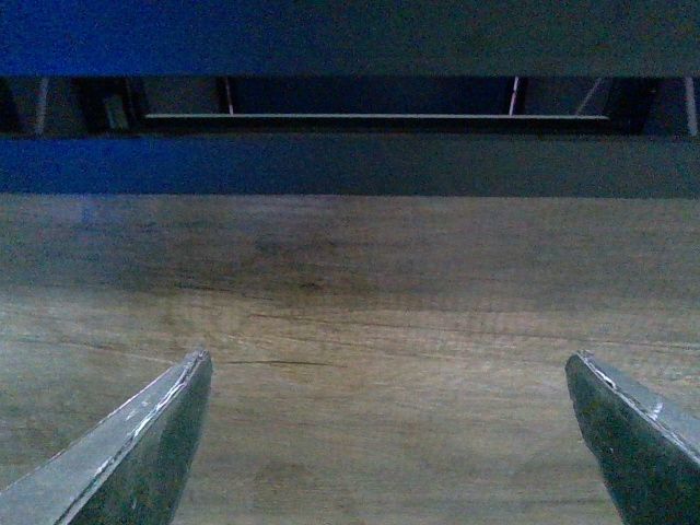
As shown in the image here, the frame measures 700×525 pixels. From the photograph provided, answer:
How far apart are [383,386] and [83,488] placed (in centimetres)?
24.4

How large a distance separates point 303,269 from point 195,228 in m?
0.066

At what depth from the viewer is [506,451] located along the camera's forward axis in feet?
1.028

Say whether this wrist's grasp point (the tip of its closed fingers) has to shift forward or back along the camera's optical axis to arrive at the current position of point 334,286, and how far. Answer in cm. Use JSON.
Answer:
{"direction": "forward", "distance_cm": 15.8}

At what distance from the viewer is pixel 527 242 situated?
0.241 m

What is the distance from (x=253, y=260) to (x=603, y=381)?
19.9 centimetres

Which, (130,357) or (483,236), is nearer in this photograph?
(483,236)

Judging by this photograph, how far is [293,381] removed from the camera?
0.292m

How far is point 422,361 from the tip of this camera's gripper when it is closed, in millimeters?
189

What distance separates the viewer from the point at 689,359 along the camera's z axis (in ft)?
0.889

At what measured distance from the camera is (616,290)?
25.2 cm

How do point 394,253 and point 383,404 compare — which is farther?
point 383,404

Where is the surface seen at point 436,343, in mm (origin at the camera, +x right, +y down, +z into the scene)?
(55, 48, 274)

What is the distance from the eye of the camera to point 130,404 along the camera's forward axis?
0.078 metres

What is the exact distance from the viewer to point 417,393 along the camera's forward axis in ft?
0.964

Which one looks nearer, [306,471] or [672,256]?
[672,256]

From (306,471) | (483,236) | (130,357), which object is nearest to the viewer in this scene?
(483,236)

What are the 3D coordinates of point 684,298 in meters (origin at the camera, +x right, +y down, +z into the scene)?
(0.196, 0.018, 0.253)

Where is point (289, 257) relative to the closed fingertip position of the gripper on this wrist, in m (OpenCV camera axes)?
(-0.042, -0.029, 0.151)

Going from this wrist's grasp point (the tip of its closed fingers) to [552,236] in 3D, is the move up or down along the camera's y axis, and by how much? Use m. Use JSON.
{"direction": "up", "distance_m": 0.040}

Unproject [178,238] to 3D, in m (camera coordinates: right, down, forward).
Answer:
(-0.098, -0.017, 0.250)

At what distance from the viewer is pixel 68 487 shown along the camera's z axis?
6.1 centimetres

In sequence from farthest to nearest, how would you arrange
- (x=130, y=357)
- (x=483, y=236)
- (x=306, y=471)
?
(x=306, y=471), (x=130, y=357), (x=483, y=236)

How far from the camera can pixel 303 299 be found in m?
0.263

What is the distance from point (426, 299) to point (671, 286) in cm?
14.2

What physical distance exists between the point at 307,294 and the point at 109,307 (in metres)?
0.127

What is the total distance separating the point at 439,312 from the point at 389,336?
1.35 inches
